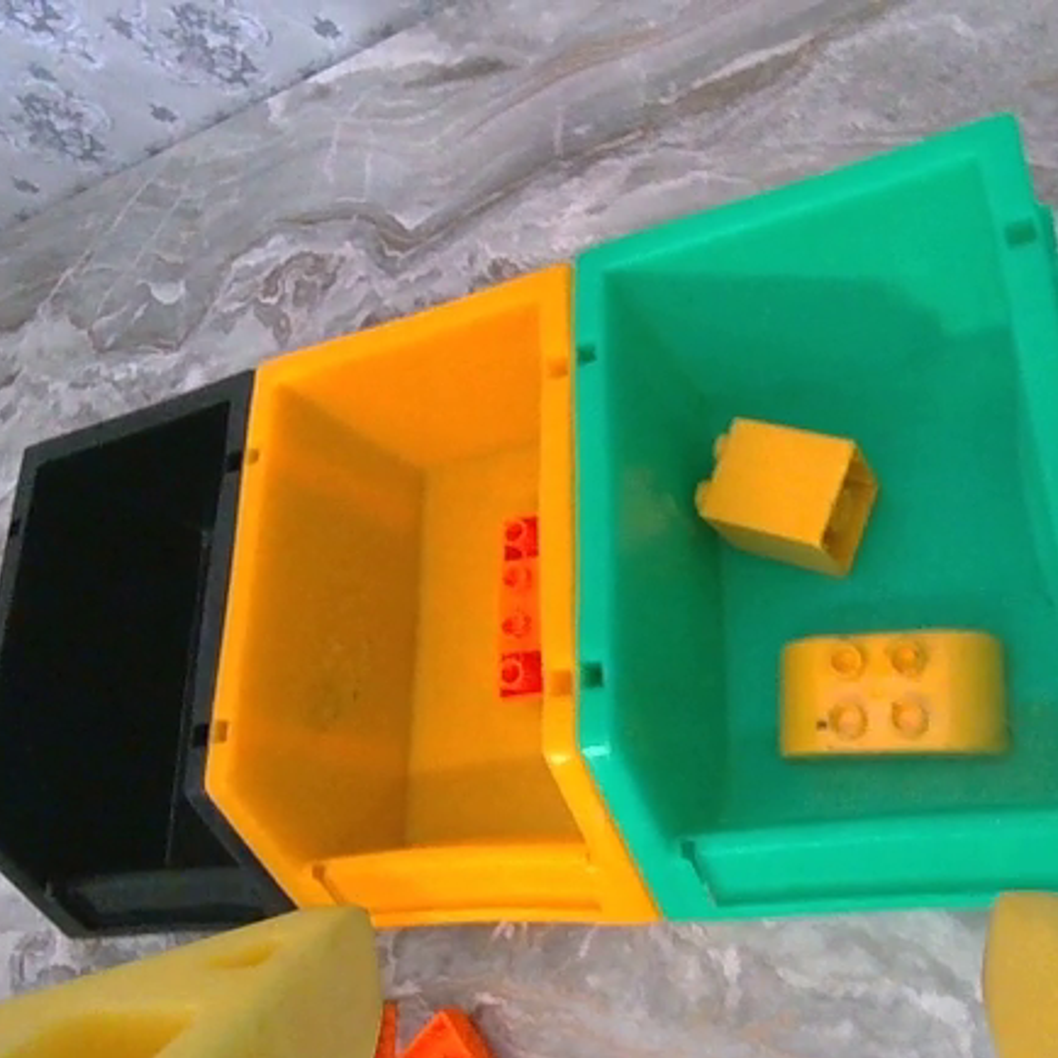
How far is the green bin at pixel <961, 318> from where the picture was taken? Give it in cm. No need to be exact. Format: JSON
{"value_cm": 28}
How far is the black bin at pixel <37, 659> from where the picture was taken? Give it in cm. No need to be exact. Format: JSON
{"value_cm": 34}
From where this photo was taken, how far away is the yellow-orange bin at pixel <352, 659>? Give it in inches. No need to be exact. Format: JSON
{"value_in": 13}
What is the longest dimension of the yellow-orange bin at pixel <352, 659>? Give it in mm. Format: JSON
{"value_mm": 181}
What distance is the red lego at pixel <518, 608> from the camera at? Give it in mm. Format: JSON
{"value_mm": 311}
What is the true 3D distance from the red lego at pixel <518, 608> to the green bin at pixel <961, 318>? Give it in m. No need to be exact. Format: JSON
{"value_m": 0.16}
